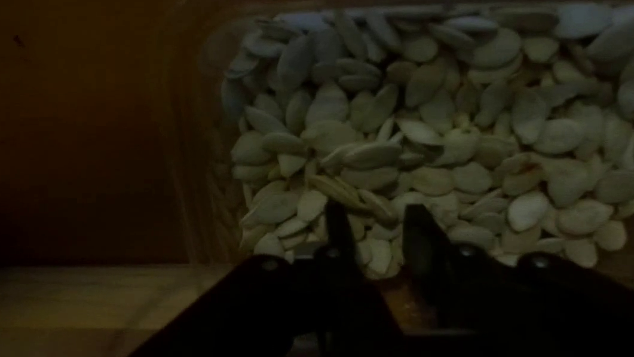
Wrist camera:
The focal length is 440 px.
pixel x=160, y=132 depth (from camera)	21 cm.
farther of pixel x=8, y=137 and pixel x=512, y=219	Pixel x=8, y=137.
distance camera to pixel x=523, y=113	15 cm.
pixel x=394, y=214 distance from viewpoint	17 cm.
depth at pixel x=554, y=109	15 cm.
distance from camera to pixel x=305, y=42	15 cm.
